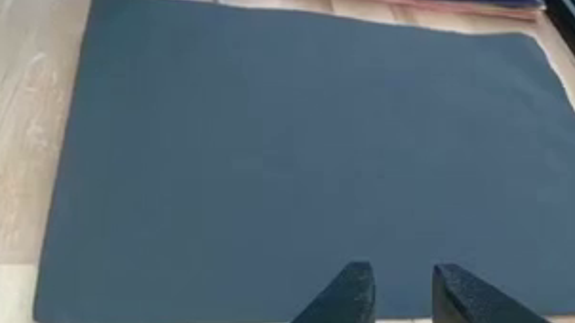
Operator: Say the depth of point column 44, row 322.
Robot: Around 236mm
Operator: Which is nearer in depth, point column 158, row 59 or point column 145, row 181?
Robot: Point column 145, row 181
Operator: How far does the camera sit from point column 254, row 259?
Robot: Around 269mm
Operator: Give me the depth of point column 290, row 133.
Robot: Around 330mm
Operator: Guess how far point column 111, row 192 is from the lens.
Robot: Around 283mm
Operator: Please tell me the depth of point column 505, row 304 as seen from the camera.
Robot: Around 85mm
